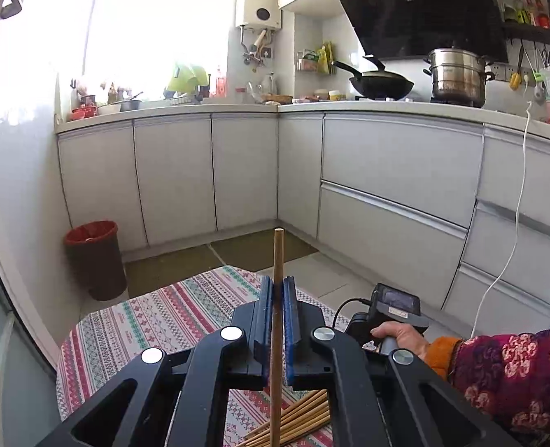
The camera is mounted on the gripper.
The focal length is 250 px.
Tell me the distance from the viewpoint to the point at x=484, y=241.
578 mm.
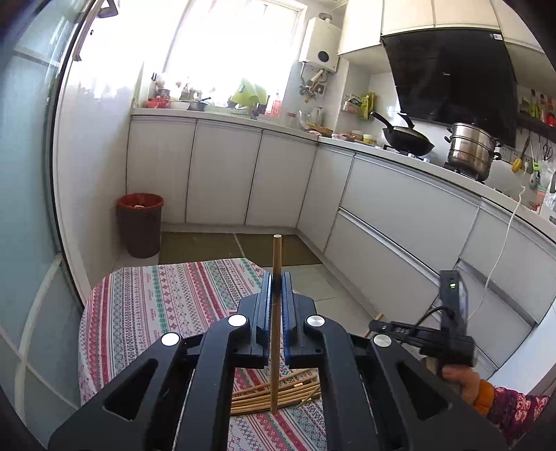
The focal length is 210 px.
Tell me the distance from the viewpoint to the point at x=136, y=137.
933 mm.
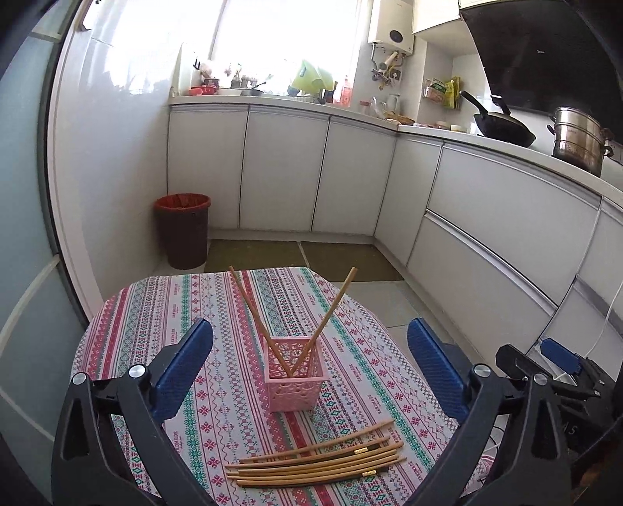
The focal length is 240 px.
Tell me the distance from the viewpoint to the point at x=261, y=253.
1225 mm.
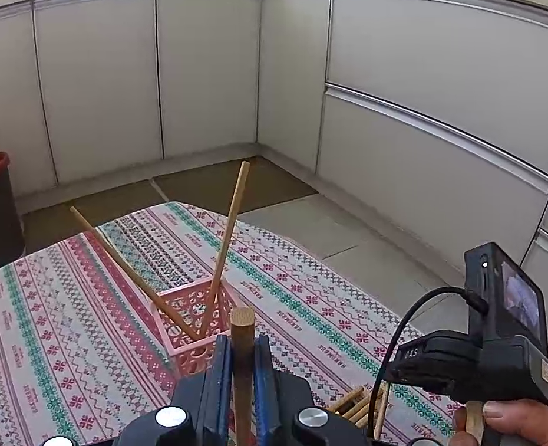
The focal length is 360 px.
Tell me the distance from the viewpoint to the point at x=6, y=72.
816 mm.
